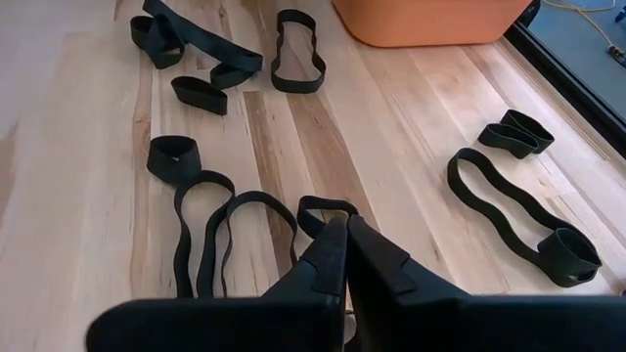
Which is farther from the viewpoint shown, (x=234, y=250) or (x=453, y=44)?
(x=453, y=44)

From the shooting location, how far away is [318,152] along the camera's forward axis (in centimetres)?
29.9

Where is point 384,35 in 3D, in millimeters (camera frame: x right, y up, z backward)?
(82, 174, -393)

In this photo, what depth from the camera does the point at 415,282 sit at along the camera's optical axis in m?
0.063

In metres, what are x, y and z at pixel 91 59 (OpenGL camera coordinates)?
(-0.236, 0.121, -0.326)

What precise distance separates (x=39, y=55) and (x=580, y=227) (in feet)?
1.817

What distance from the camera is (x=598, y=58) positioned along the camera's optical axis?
2210mm

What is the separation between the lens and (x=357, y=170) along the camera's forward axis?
0.963ft

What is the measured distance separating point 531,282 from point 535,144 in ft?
0.486

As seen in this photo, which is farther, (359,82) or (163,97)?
(359,82)

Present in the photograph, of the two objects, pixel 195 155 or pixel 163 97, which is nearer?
pixel 195 155

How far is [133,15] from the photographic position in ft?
1.244

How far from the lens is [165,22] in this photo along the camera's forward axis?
330 millimetres

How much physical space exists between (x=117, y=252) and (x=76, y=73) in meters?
0.206

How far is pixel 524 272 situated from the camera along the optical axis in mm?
258

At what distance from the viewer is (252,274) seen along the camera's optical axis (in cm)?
22.6

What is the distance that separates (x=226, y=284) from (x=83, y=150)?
0.170 m

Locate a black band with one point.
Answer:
[326,204]
